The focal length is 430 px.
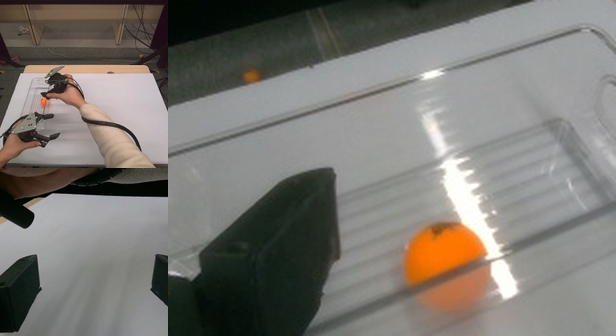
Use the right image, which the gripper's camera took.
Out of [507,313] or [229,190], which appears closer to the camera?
[507,313]

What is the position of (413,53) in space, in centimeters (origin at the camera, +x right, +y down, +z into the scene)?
(1.7, -8.7, 32.2)

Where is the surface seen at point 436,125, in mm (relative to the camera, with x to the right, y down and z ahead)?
(26, -24, 242)

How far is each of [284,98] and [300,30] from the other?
43.87 inches

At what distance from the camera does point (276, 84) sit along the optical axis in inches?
12.55

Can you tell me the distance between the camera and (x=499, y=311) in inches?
8.16

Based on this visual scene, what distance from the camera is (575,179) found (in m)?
0.240

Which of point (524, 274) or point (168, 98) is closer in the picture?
point (524, 274)

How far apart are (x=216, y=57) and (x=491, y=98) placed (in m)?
1.240

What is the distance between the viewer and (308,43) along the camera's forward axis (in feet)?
4.294

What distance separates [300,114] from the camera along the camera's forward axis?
0.197 m

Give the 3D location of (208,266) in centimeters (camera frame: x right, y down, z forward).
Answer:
(-2.2, 1.2, 5.5)

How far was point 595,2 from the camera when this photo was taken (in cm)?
33.1

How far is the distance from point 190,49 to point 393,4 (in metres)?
0.616

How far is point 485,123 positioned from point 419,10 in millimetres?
1196

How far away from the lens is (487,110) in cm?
24.5

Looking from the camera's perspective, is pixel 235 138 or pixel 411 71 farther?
pixel 411 71

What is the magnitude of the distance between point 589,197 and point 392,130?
11.9 centimetres

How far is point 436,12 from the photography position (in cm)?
134.5

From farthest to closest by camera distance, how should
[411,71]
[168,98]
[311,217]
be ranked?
[168,98]
[411,71]
[311,217]

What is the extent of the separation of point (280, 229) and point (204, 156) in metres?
0.157

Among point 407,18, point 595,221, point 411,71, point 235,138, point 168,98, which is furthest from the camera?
point 407,18

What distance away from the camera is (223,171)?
0.700 ft
